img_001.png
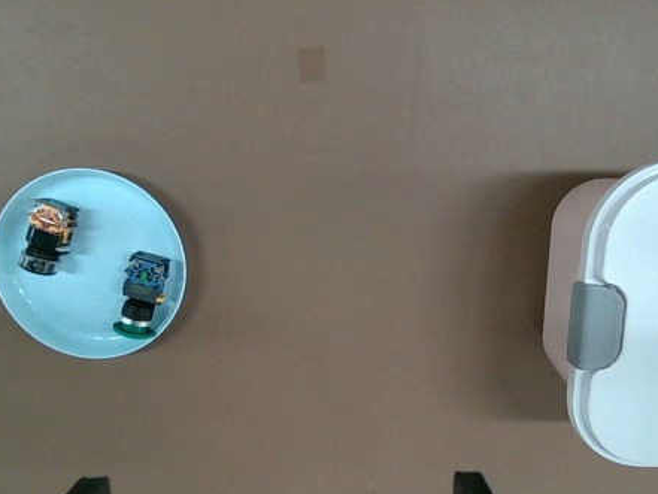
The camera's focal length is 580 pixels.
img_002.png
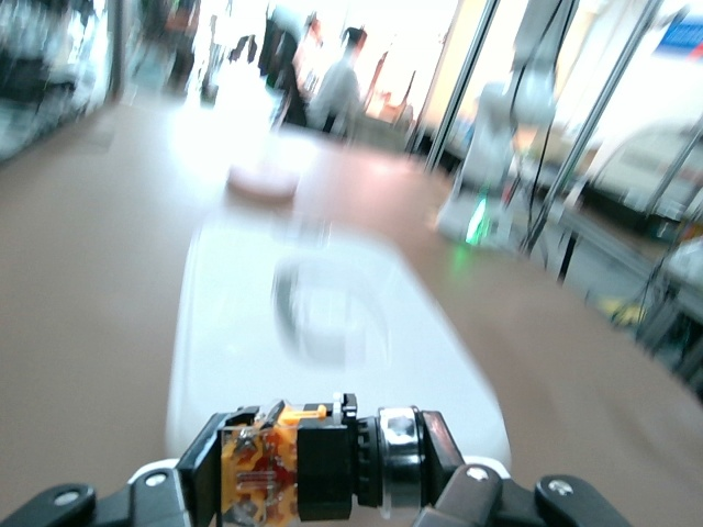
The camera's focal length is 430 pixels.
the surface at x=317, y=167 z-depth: 139.8 cm.
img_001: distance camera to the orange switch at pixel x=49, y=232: 52.6 cm.
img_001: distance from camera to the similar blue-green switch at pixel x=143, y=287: 53.6 cm.
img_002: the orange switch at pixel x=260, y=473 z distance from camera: 12.3 cm.
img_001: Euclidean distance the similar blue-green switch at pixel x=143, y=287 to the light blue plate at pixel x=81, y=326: 9.4 cm.
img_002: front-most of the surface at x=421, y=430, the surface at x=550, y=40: The surface at x=421, y=430.
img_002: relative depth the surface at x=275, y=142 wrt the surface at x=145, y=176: 60.3 cm.
